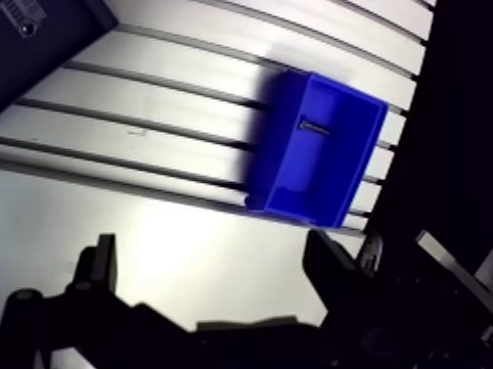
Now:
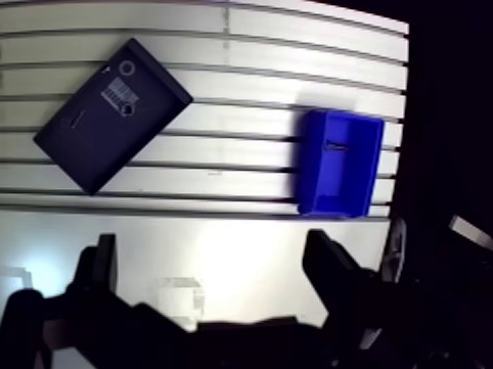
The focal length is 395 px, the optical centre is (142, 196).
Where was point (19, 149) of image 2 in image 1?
out of view
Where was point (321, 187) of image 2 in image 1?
[283, 177]
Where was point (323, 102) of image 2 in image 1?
[307, 64]
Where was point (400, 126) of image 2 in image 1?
[402, 119]
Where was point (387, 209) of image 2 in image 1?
[364, 220]
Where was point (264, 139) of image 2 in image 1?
[214, 97]
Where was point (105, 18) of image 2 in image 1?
out of view
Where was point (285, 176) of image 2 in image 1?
[236, 153]
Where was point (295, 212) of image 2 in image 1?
[241, 203]
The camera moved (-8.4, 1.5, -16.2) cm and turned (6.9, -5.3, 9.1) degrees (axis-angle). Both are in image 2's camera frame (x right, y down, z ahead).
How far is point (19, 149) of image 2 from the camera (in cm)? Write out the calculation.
Match in image 1: out of view, so can't triangulate
Depth ≈ 59.9 cm
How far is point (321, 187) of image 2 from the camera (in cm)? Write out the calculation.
Match in image 1: (283, 177)
Lens distortion: too large to triangulate
Depth ≈ 59.9 cm
